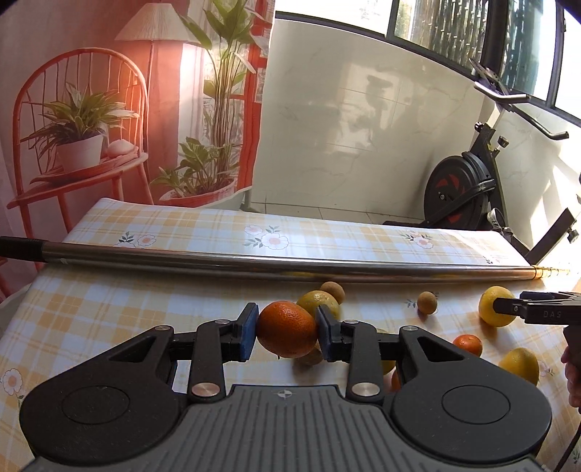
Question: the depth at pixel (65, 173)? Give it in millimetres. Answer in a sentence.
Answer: The photo places pixel (65, 173) at a depth of 527 millimetres.

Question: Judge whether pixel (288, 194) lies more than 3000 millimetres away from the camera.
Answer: no

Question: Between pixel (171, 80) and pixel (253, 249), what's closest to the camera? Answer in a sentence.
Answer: Pixel (171, 80) and pixel (253, 249) differ in depth, and the closer of them is pixel (253, 249).

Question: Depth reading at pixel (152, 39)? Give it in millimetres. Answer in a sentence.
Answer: The depth at pixel (152, 39) is 515 millimetres.

